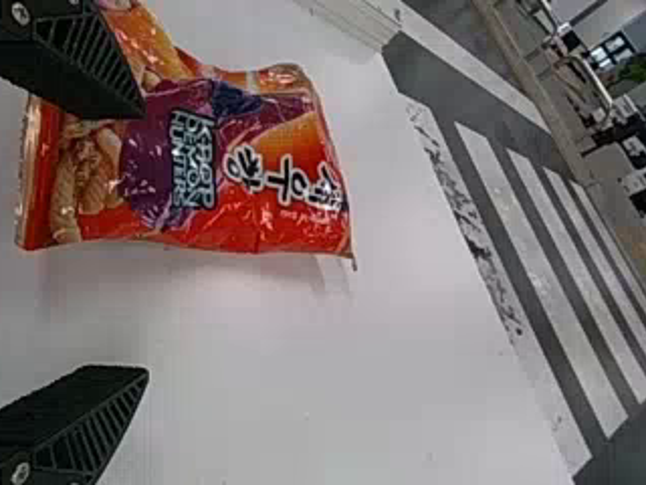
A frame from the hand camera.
What depth does the camera see the surface at (x=640, y=130) at? Measure in m.
7.70 meters
Can you tell how far the surface at (x=624, y=445) is from the camera? Measure in m.
2.65 meters
distance the surface at (x=453, y=63) and the surface at (x=624, y=445)
Measure in m.
3.27 meters
Quick one: depth of the surface at (x=628, y=287)? Measure in m.
4.74 meters
Work out how far the surface at (x=469, y=263) is from the camera's viewpoint. Measure in m.
0.51 meters
Calculate the distance from the surface at (x=640, y=130) to the surface at (x=469, y=263). Measure in m.
9.16 meters
